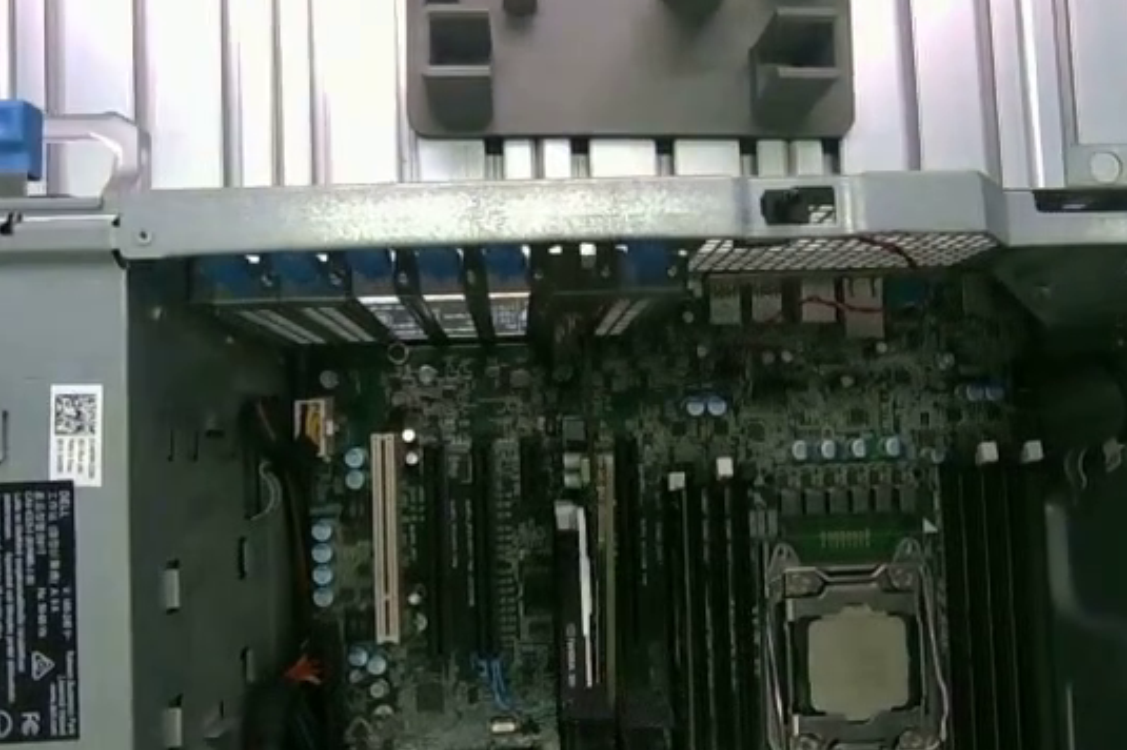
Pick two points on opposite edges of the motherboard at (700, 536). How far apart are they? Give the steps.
Actual size ≈ 27.5 cm
Edges: (310, 544), (944, 532)
Size in pixels = √((944 - 310)² + (544 - 532)²) = 634 px
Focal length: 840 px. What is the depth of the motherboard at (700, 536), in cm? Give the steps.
Distance = focal length · actual size / size in pixels = 840 · 27.5 / 634 = 36.4 cm
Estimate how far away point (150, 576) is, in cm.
22.1
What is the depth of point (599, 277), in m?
0.254
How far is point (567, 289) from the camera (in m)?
0.254
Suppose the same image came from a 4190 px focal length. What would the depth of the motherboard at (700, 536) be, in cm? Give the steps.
Distance = focal length · actual size / size in pixels = 4190 · 27.5 / 634 = 181.7 cm
